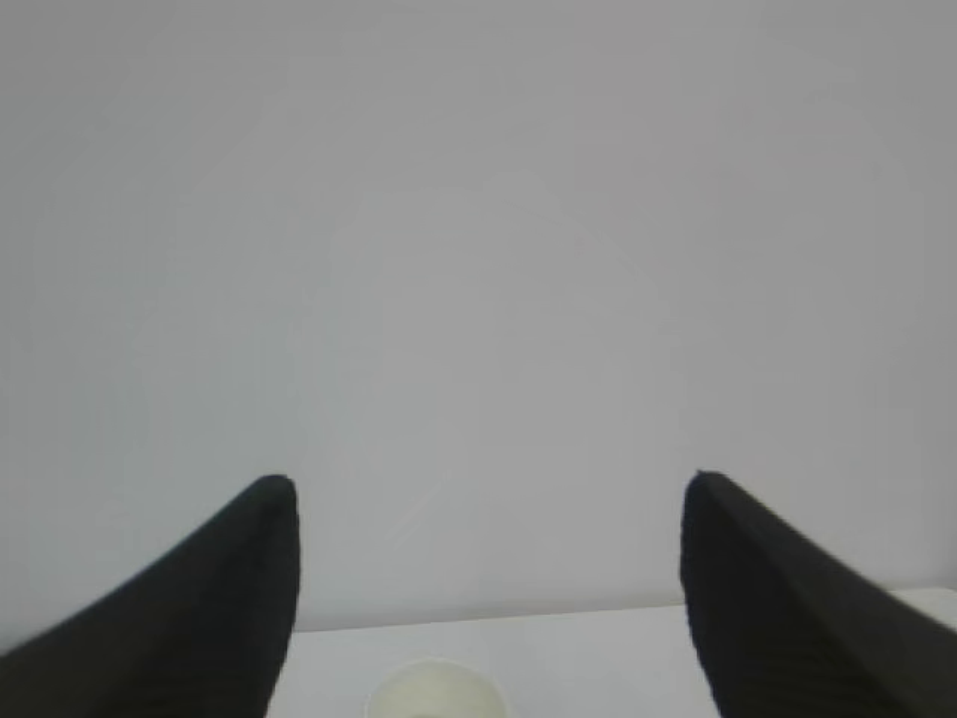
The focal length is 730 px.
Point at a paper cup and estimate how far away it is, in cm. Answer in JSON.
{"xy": [426, 688], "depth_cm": 54.2}
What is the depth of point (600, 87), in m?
0.528
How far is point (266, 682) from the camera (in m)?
0.104
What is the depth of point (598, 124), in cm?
53.8
